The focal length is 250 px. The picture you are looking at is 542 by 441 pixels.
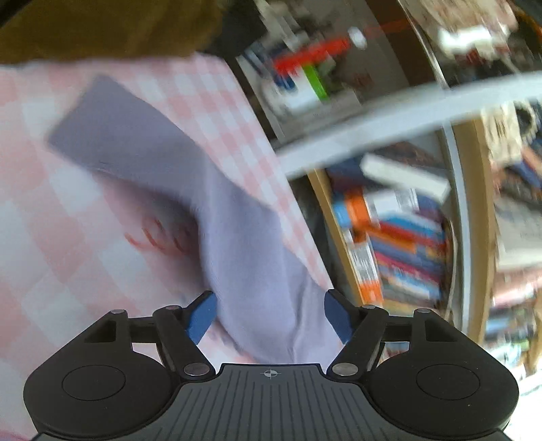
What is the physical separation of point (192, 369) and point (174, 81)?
9.20 inches

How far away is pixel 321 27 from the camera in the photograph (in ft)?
1.27

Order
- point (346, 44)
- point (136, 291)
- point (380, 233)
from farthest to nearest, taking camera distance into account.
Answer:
point (380, 233) → point (346, 44) → point (136, 291)

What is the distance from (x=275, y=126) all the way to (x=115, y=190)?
33.4 cm

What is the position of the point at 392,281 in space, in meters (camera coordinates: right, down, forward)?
(0.262, 0.102, 0.506)

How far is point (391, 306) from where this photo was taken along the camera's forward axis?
535 millimetres

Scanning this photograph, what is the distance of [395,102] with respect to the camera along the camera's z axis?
291 millimetres

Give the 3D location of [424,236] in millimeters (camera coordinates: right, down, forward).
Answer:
(300, 4, 438)

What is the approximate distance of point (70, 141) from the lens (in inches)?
3.97

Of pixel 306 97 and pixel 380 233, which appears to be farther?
pixel 380 233

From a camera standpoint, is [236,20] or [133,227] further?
[236,20]

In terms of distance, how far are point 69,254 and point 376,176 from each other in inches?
13.59

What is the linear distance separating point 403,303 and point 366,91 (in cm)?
49.1

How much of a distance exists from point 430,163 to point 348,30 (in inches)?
15.36

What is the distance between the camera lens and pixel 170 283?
14.8 centimetres

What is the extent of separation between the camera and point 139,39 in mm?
123

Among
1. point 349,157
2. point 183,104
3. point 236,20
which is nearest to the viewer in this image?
point 183,104

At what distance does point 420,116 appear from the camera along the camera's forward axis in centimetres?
27.1

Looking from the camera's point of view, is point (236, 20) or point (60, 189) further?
point (236, 20)

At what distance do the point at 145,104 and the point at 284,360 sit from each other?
24.7 cm

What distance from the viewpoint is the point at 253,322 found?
0.20m

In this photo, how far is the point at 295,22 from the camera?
1.247 feet

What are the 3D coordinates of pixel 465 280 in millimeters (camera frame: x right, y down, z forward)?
(479, 115, 489)
